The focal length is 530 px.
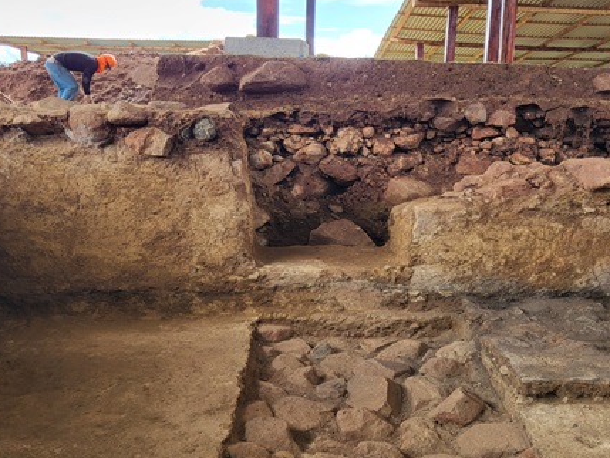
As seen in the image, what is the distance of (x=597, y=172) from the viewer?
2.80 m

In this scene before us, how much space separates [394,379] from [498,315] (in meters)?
0.71

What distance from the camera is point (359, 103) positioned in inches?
148

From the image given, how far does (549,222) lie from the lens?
2816mm

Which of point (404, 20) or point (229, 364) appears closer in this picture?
point (229, 364)

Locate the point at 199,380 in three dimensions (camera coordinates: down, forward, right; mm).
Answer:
(598, 2133, -408)

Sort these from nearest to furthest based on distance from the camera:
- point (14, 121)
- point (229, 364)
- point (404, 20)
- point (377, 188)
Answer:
1. point (229, 364)
2. point (14, 121)
3. point (377, 188)
4. point (404, 20)

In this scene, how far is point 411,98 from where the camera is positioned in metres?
3.76

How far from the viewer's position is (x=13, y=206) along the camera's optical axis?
9.45 feet

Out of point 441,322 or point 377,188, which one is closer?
point 441,322

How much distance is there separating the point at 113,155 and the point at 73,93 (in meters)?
2.17

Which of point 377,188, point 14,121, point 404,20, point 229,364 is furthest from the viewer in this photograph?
point 404,20

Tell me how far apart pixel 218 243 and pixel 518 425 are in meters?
1.75

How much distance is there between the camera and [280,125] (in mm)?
3803

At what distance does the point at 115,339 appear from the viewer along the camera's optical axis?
102 inches

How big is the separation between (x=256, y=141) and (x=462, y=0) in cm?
692

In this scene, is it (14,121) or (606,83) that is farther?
(606,83)

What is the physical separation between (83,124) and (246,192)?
868 mm

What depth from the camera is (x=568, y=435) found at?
169 cm

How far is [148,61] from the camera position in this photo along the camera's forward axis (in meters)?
4.30

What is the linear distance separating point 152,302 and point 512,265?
6.50 feet

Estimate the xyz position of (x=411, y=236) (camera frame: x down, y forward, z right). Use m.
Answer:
(0.04, 2.88, 0.59)

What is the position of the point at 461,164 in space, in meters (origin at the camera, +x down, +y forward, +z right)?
(-0.47, 3.76, 1.14)
